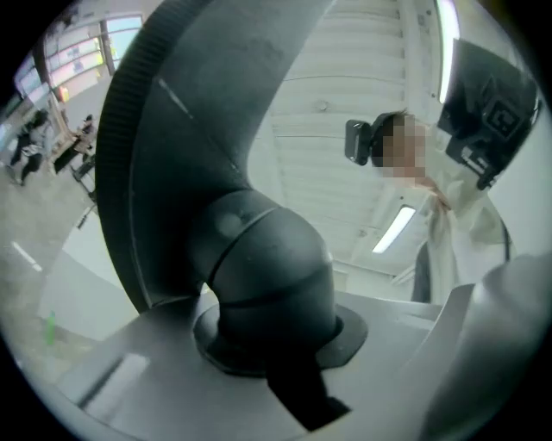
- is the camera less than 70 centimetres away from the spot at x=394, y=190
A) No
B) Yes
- A)
